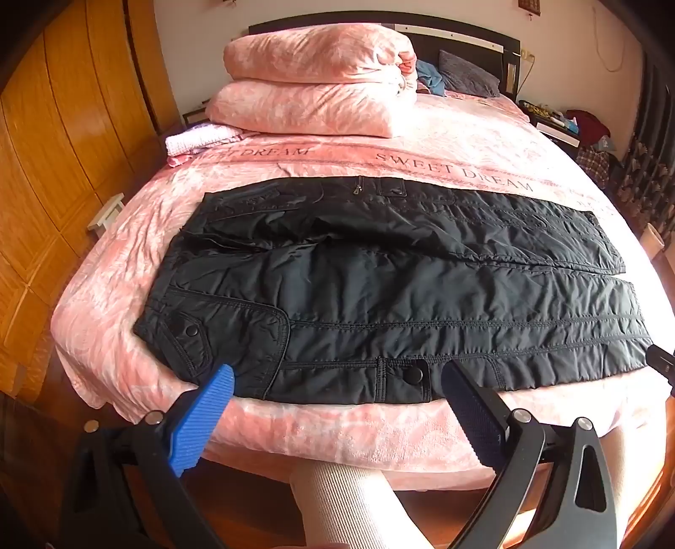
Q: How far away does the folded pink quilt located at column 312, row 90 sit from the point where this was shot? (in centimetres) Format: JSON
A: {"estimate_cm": 58.1}
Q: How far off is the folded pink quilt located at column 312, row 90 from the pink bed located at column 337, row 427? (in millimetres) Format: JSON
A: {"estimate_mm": 786}
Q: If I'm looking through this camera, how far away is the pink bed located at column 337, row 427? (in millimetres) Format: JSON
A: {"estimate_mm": 225}
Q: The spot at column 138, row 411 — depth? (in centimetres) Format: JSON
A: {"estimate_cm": 25.5}
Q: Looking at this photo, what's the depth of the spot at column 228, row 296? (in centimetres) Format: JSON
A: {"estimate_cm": 31.4}
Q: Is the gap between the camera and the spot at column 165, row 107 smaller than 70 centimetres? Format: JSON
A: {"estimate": false}
